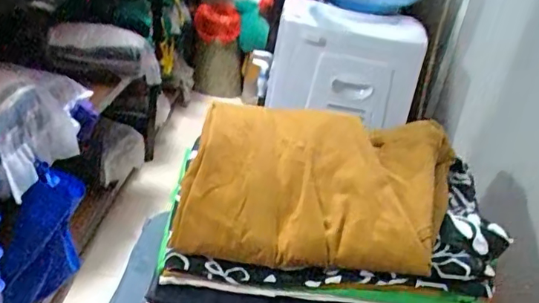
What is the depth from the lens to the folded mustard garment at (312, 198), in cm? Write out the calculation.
Opposite edges: (181, 181), (447, 207)
Physical span across the view ~ 31.2 cm
Span in the image = sqrt((447 - 181)**2 + (207 - 181)**2) = 267 px
Focal length ~ 510 px
Depth = focal length * physical span / span in the image = 510 * 31.2 / 267 = 59.6 cm
